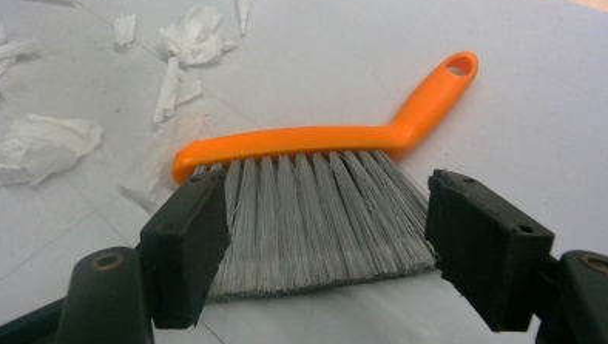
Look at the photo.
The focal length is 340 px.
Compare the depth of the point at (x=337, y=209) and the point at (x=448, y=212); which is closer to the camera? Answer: The point at (x=448, y=212).
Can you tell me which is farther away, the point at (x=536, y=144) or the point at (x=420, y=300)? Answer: The point at (x=536, y=144).
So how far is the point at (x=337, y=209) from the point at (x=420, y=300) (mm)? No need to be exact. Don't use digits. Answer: Fifty-two millimetres.
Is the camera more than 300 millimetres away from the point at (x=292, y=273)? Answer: Nope.
